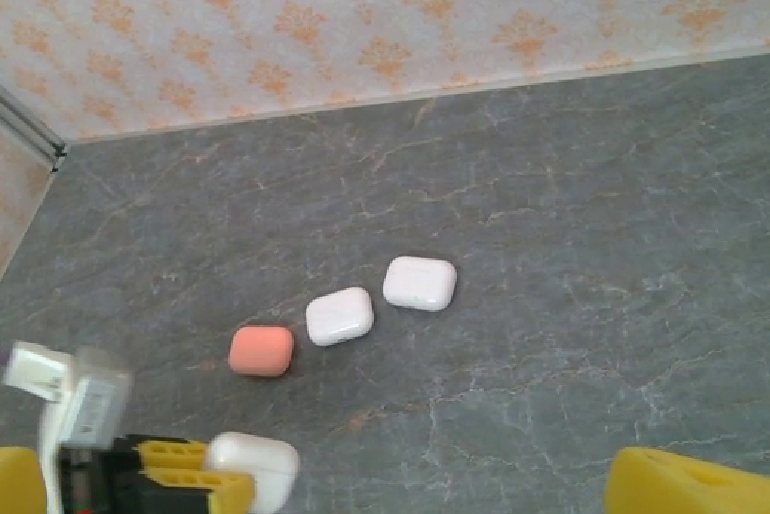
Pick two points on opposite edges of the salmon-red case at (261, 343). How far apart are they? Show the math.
Actual span ≈ 4.4 cm
Edges: (261, 326), (261, 376)
Span in pixels = 376 - 326 = 50 px
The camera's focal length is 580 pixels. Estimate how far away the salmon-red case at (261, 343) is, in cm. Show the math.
Distance from the camera = focal length * actual span / span in pixels = 580 * 4.4 / 50 = 51.0 cm
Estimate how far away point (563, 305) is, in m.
0.439
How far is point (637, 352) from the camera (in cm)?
40.1
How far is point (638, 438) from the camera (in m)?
0.375
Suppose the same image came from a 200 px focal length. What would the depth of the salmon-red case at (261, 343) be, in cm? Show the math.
Distance from the camera = focal length * actual span / span in pixels = 200 * 4.4 / 50 = 17.6 cm
